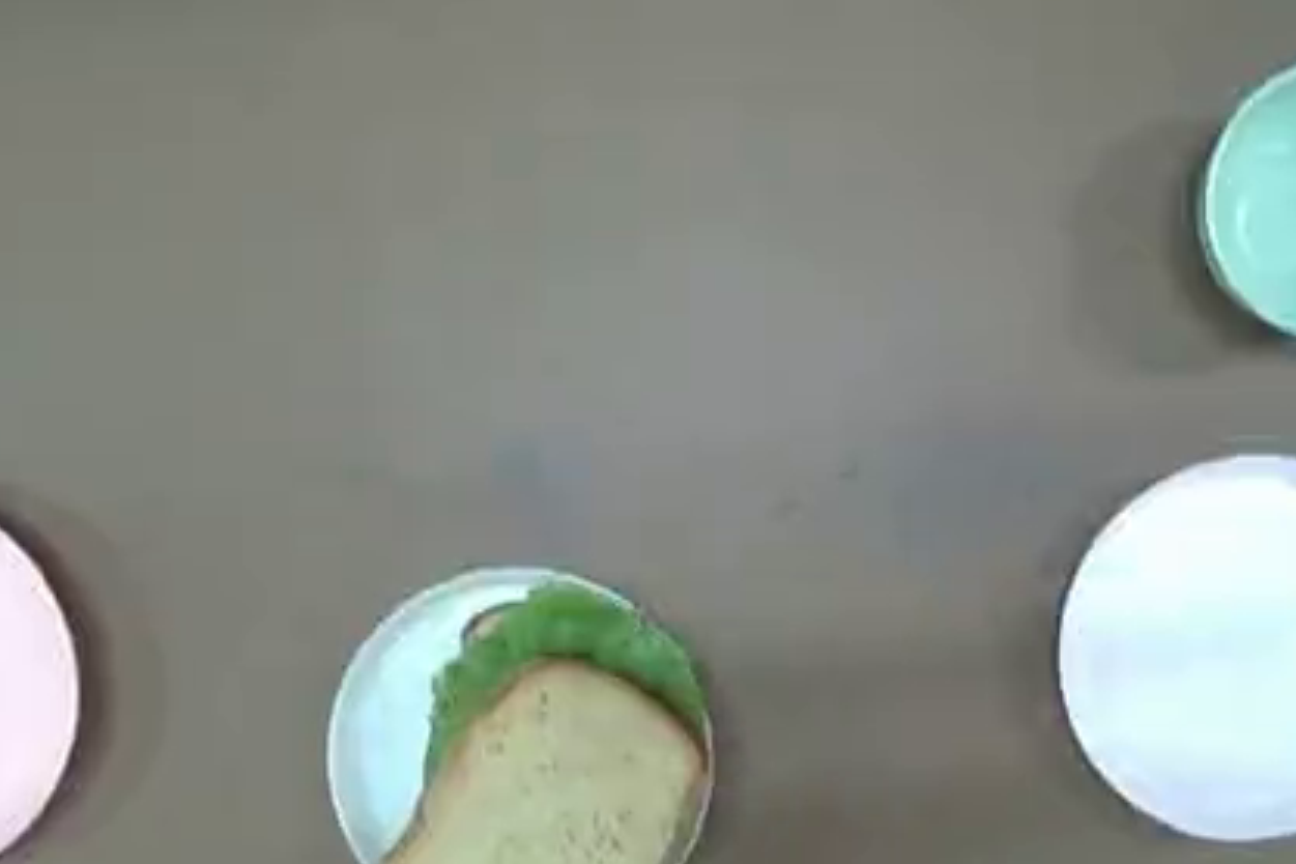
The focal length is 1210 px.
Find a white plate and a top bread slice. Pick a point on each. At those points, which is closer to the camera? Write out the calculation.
White plate: at (1254, 616), depth ~ 58.4 cm
Top bread slice: at (564, 797), depth ~ 53.0 cm
Compare the depths: 53.0 < 58.4
Answer: top bread slice
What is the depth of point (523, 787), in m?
0.530
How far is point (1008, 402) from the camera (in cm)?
58.2
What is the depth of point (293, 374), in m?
0.583
